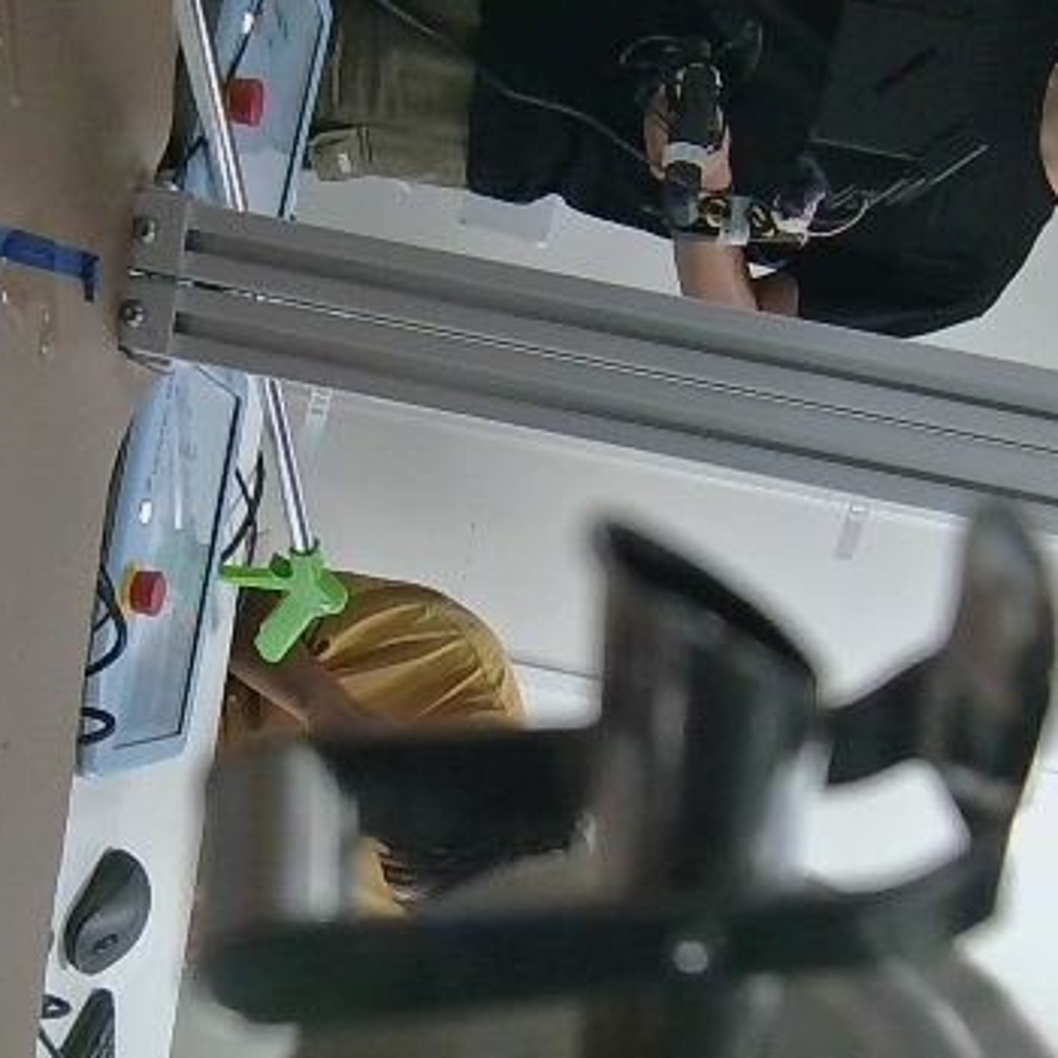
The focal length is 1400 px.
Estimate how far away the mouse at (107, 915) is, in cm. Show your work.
Actual size ≈ 8.9 cm
Edge pixels: (82, 967), (136, 859)
Size in pixels = √((136 − 82)² + (967 − 859)²) = 121 px
Distance from the camera = focal length × actual size / size in pixels = 1400 × 8.9 / 121 = 103.0 cm
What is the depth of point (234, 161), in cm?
88.6
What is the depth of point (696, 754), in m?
0.155
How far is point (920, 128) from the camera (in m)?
1.117
